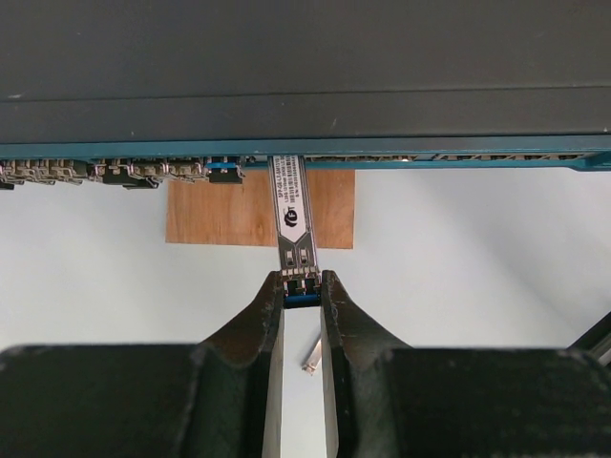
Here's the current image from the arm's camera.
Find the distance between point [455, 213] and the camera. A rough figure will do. I'd say 44 cm.
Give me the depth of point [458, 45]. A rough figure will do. 13 cm or so.
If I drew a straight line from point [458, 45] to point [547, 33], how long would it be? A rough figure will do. The distance is about 3 cm.
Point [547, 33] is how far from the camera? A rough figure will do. It's roughly 13 cm from the lens.
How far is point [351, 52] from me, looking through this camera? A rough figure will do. Depth: 13 cm.
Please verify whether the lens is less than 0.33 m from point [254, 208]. nope
